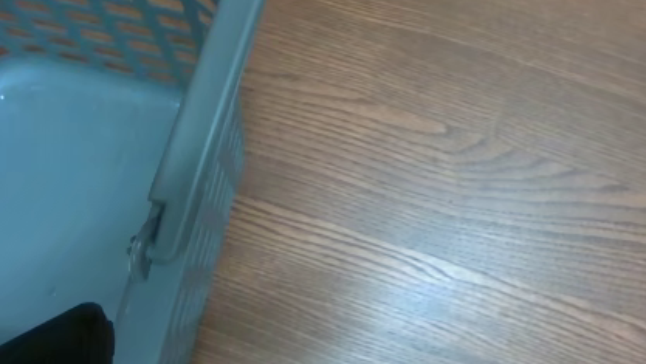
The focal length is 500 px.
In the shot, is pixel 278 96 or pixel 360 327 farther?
pixel 278 96

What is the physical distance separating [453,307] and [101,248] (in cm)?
29.4

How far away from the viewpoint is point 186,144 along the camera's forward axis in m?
0.18

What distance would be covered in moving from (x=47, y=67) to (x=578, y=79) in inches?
19.27

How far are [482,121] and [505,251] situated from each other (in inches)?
4.91

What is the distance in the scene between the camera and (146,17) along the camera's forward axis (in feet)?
1.08

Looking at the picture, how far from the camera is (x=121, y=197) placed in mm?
429

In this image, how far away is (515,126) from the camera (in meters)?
0.47

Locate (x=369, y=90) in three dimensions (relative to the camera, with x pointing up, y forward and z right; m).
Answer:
(0.088, 0.476, 0.045)

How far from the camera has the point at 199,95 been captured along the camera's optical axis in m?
0.18

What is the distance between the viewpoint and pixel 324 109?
473 mm

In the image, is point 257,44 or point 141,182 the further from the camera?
point 257,44

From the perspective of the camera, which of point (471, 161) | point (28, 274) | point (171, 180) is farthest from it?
point (471, 161)

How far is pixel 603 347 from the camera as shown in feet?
1.41

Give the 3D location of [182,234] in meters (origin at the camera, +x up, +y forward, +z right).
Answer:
(-0.018, 0.178, -0.047)

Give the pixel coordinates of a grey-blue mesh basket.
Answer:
[217,107]

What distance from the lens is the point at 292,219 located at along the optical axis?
45.4cm

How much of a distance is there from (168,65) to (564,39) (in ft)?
1.25
